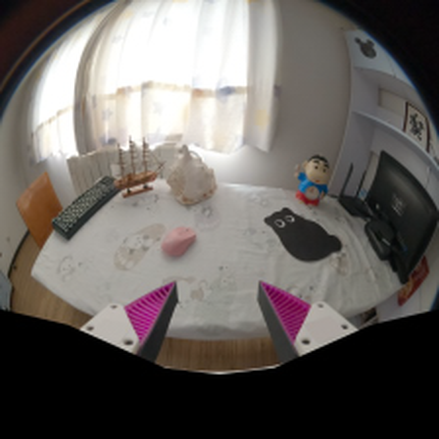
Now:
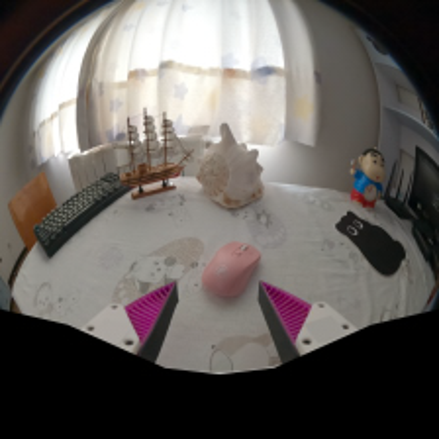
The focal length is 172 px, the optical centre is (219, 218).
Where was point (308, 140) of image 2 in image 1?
[263, 146]
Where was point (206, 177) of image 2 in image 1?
[172, 183]
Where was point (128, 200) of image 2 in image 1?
[120, 198]
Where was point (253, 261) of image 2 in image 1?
[189, 237]
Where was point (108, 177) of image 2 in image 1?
[104, 180]
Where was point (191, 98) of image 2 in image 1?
[167, 113]
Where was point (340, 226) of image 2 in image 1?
[268, 219]
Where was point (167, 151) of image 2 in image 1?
[146, 164]
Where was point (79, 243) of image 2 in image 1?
[89, 229]
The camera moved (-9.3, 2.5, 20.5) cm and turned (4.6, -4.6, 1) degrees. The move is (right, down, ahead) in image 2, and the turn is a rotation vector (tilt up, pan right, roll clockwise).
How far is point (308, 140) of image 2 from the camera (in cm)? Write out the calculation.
Same point in image 1: (263, 146)
Lens distortion: too large to triangulate
Depth: about 59.3 cm
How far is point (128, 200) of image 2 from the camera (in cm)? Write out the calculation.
Same point in image 1: (120, 198)
Lens distortion: too large to triangulate
Depth: about 42.4 cm
